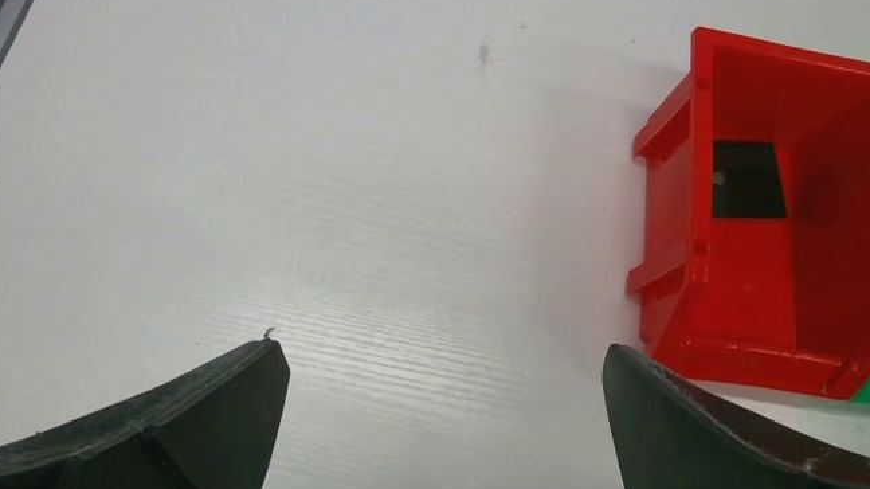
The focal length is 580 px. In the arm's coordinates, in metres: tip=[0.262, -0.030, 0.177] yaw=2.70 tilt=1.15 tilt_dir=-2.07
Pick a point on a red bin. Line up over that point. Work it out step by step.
Red bin: at (774, 281)
Where the gripper would land: (412, 402)
Gap right in the picture ~ 0.220 m
Gap up in the picture ~ 0.077 m
Picture right, in the arm's axes = (cos(yaw), sin(yaw)) = (cos(2.70), sin(2.70)) = (-0.904, 0.427)
Picture up, in the arm's axes = (-sin(yaw), cos(yaw)) = (-0.427, -0.904)
Move = gap right * picture right + gap up * picture up = 0.220 * (-0.904, 0.427) + 0.077 * (-0.427, -0.904) = (-0.232, 0.024) m
Target = tip + move = (0.262, -0.030) + (-0.232, 0.024) = (0.030, -0.006) m
Distance to move = sqrt((-0.232)**2 + 0.024**2) = 0.233 m
Lined up already (within 0.02 m)? 0.233 >= 0.02, so no
